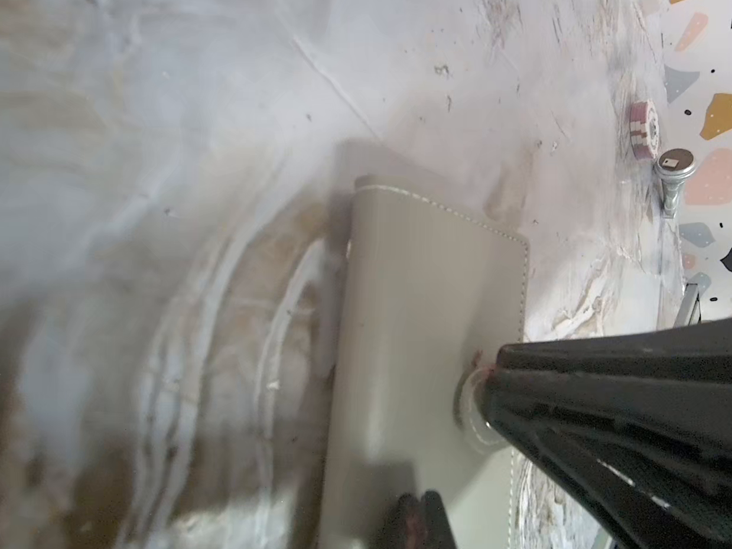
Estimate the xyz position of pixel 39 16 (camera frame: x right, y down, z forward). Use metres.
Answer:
(-0.047, -0.036, 0.067)

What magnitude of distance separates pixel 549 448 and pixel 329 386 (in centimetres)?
5.6

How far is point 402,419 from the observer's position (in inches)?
3.73

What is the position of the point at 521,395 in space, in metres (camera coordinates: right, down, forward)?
(0.037, 0.027, 0.090)

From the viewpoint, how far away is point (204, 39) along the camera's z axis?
0.269ft

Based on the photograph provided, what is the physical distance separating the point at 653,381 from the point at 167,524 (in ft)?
0.317

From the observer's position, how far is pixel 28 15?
0.218 feet

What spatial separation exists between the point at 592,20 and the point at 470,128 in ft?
0.488

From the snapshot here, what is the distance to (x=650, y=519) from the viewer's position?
8.4cm

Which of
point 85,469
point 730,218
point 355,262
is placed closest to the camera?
point 85,469

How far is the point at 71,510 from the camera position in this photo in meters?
0.067

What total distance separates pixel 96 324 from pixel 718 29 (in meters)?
0.527

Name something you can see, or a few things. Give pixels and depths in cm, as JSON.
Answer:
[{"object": "red-and-white chip", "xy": [643, 128], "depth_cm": 25.6}]

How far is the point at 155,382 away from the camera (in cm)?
7.5

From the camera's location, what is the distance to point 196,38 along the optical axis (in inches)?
3.19

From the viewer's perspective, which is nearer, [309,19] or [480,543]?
[309,19]

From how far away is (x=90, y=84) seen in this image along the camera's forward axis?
71 millimetres

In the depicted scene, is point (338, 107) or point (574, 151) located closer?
point (338, 107)
